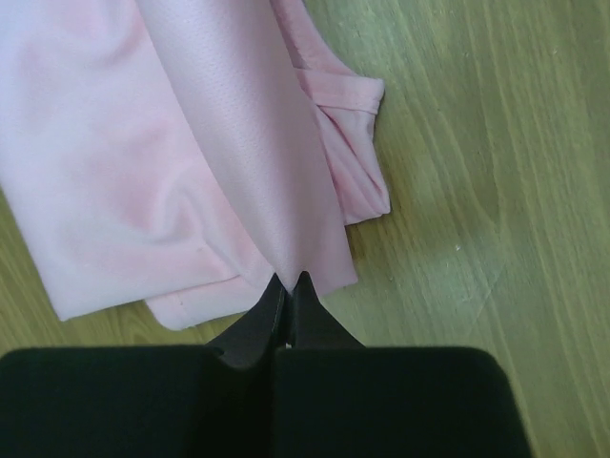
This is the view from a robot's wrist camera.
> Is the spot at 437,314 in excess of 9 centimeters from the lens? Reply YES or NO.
YES
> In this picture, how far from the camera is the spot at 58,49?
Roughly 16.4 centimeters
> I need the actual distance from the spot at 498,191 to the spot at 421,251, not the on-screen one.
Roughly 4.3 centimeters
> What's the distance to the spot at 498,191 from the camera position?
Roughly 16.5 centimeters
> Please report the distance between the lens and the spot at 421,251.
Roughly 17.8 centimeters
